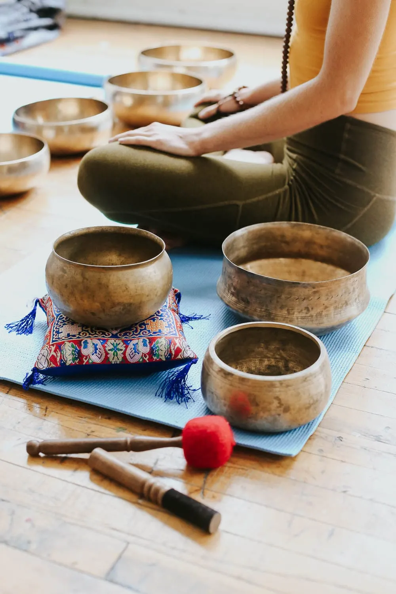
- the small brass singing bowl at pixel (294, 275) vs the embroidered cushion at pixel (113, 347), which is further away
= small brass singing bowl
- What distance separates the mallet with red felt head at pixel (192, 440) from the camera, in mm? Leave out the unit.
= 1227
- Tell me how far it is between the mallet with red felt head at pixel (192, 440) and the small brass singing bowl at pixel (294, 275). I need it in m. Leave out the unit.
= 0.486
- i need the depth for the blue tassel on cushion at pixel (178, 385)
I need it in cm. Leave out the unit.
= 138.0
